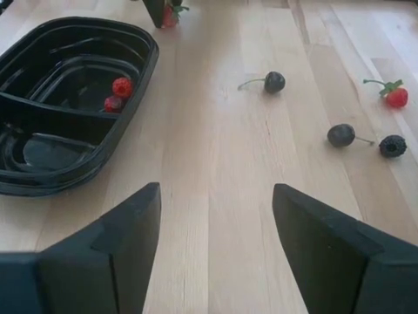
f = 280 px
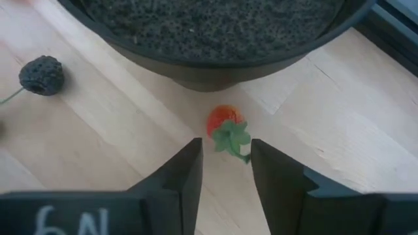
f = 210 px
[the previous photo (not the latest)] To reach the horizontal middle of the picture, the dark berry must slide left.
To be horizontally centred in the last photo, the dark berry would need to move right.
